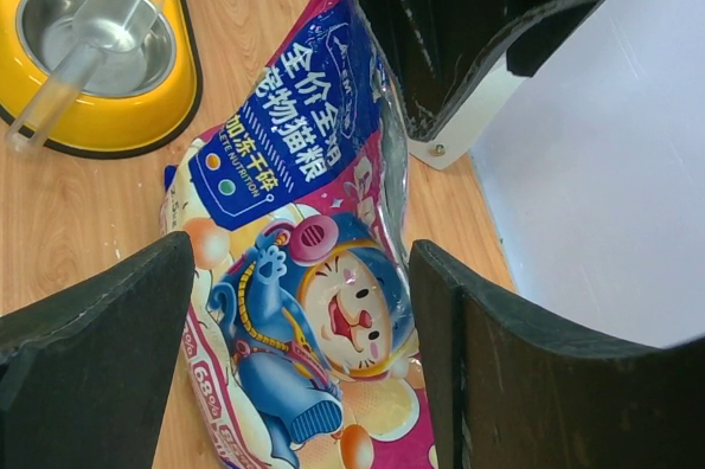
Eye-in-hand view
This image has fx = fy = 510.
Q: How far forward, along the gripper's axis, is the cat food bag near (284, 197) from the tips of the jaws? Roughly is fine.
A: about 13 cm
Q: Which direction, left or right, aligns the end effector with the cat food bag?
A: left
